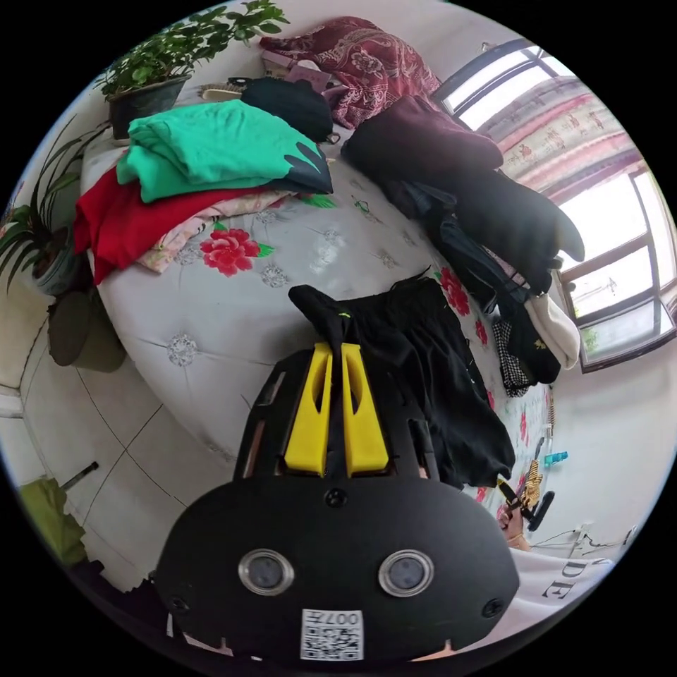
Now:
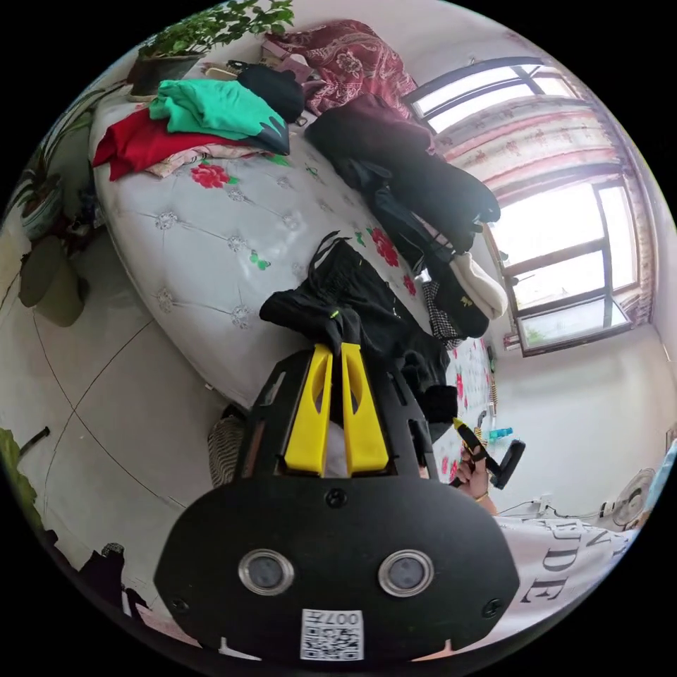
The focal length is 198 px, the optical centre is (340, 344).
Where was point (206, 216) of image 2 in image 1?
[237, 328]
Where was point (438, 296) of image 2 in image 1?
[510, 340]
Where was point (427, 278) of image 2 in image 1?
[496, 314]
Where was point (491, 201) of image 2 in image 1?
[570, 231]
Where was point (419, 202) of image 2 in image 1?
[493, 236]
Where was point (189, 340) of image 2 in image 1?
hidden
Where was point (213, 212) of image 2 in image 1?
[246, 318]
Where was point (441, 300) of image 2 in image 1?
[513, 344]
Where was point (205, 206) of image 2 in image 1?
[233, 308]
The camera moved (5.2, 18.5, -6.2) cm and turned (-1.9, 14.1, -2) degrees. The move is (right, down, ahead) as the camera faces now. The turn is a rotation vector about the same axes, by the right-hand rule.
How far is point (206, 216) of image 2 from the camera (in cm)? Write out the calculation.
Match in image 1: (237, 328)
Lens distortion: too large to triangulate
Depth ≈ 24.9 cm
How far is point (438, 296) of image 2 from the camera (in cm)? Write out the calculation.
Match in image 1: (510, 340)
Lens distortion: too large to triangulate
Depth ≈ 75.8 cm
